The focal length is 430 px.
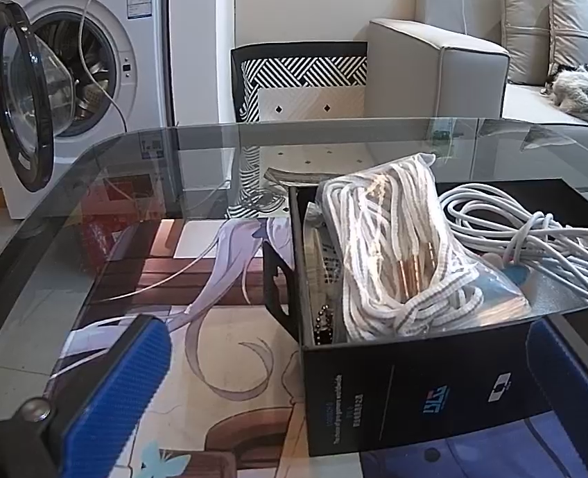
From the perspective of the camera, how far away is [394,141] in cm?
57.1

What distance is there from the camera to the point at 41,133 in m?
0.76

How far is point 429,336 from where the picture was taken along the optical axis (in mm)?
132

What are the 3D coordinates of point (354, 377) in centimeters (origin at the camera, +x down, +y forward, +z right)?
(4.8, 13.9, 2.0)

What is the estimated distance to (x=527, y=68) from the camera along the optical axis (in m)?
1.24

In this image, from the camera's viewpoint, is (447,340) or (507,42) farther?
(507,42)

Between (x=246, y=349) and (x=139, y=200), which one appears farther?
(x=139, y=200)

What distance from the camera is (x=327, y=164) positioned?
1.692 feet

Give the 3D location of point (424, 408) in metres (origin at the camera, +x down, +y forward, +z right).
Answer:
(0.069, 0.154, 0.050)

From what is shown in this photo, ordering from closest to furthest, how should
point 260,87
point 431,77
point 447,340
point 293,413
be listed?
point 447,340
point 293,413
point 431,77
point 260,87

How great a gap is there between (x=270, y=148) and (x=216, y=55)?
64.8 centimetres

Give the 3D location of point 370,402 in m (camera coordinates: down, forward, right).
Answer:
(0.061, 0.148, 0.027)

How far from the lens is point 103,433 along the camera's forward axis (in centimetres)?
7.4

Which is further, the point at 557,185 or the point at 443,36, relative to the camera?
the point at 443,36

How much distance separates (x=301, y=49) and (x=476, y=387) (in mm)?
1548

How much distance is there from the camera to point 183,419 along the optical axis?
0.19 meters

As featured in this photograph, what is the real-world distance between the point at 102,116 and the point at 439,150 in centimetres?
90.2

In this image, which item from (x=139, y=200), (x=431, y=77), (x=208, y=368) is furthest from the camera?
(x=431, y=77)

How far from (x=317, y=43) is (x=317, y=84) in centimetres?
16.2

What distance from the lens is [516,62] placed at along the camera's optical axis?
1252mm

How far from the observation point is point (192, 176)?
0.44m

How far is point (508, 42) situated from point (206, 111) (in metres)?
1.06

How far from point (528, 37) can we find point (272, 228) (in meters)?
1.38
